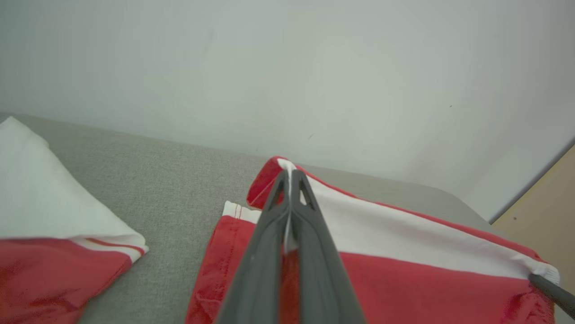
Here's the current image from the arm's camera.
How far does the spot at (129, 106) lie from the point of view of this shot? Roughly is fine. 15 in
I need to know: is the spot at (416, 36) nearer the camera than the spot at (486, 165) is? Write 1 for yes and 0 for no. 1
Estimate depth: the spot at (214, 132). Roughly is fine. 18 in
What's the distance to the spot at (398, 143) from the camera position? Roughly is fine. 25 in
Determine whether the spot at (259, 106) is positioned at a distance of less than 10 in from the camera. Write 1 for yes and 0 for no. 0
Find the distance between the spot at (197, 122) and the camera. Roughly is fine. 17 in
